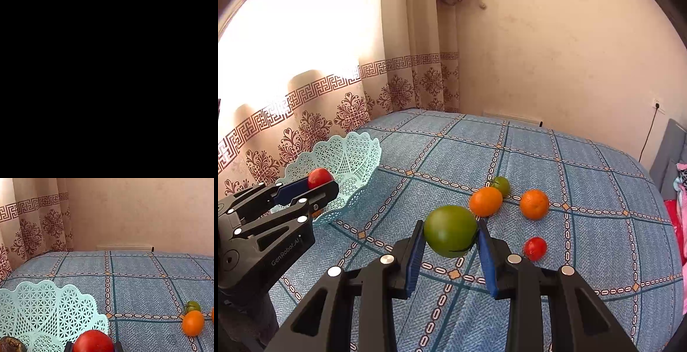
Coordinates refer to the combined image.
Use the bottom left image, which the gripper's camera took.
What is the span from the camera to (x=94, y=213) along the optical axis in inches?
46.18

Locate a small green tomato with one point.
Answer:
[192, 306]

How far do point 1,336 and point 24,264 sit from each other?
0.272 metres

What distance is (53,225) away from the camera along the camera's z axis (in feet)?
2.658

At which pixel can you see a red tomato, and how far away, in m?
(93, 350), 0.097 m

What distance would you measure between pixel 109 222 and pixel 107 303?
3.219 ft

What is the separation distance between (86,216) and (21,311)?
1024 mm

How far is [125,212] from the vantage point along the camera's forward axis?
1173mm

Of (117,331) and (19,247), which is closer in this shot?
(117,331)

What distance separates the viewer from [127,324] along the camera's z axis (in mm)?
250

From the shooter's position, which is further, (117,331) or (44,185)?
(44,185)

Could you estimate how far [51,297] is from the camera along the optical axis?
251 millimetres

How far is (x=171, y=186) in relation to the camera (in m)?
1.084

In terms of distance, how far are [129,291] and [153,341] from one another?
119mm

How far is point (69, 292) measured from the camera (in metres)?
0.242

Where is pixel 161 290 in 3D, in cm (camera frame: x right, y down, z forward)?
(10.8, 4.7, 33.1)

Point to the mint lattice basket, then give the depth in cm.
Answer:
(43, 305), 25.0 cm

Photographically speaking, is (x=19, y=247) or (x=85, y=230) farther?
(x=85, y=230)

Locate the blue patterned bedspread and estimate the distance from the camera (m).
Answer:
[151,293], 0.322 m

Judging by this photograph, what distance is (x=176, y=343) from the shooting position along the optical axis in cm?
21.9

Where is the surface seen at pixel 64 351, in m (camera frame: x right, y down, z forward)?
(-0.025, 0.052, 0.094)

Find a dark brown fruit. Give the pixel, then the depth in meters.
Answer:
(12,350), 0.165 meters
